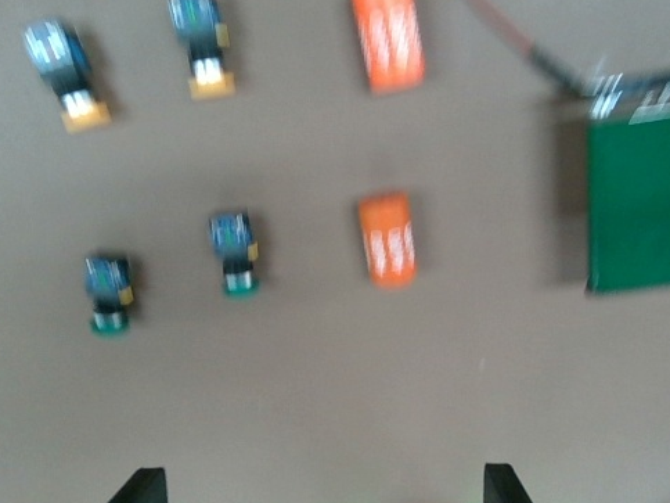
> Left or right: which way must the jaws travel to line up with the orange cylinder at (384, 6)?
right
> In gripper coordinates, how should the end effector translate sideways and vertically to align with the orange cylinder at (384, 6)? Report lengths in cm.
right: 2.6 cm, up: 24.5 cm
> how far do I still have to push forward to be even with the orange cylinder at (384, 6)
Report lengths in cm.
26.7 cm
